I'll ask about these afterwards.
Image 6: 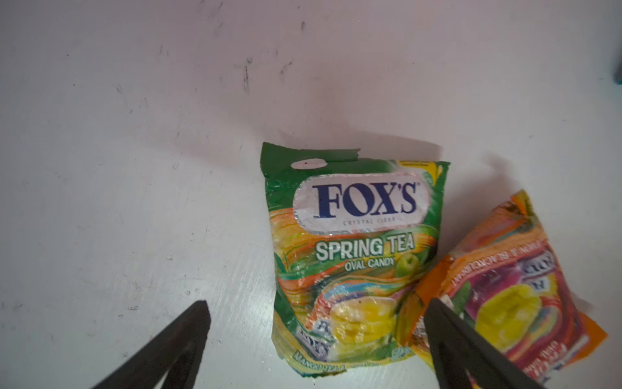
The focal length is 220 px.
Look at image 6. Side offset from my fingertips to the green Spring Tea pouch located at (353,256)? Just about 0.027 m to the right.
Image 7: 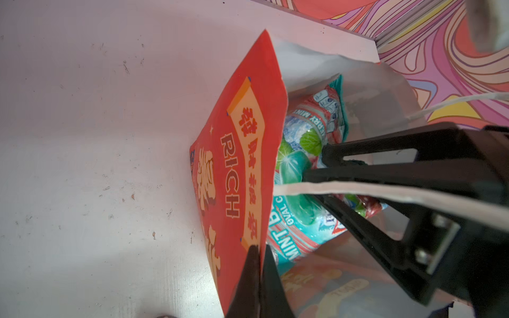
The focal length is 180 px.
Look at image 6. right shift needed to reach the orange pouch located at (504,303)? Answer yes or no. yes
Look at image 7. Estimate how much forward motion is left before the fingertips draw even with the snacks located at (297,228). Roughly 0.040 m.
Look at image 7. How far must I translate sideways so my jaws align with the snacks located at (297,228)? 0.034 m to the right or so.
